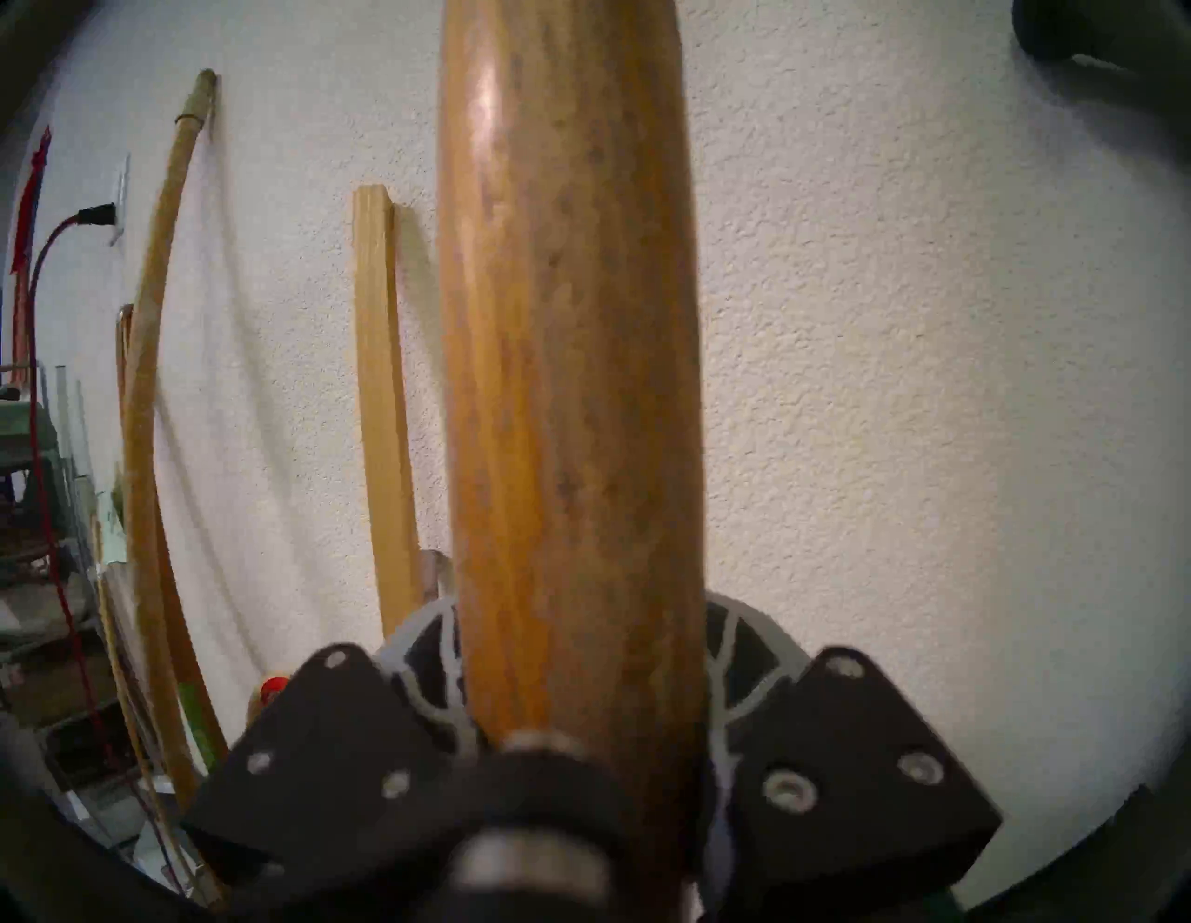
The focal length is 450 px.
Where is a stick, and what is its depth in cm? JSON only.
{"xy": [564, 168], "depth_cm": 5.8}
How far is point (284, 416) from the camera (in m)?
0.336
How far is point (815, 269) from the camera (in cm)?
18.7
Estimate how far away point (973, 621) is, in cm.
18.3
